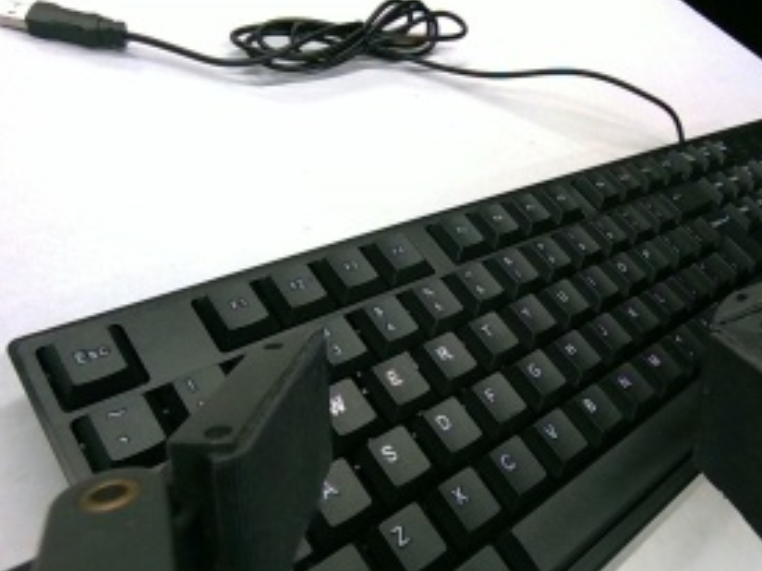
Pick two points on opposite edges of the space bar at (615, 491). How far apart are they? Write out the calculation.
True span ~ 1.6 cm
Edge pixels: (594, 465), (629, 508)
Apparent span = sqrt((629 - 594)**2 + (508 - 465)**2) = 55 px
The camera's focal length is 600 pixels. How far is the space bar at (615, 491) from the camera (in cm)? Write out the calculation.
Depth = focal length * true span / apparent span = 600 * 1.6 / 55 = 17.5 cm
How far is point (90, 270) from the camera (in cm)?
18.5
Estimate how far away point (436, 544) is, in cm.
14.7
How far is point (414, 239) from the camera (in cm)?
21.2
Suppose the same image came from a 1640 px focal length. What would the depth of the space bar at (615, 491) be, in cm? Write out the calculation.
Depth = focal length * true span / apparent span = 1640 * 1.6 / 55 = 47.7 cm
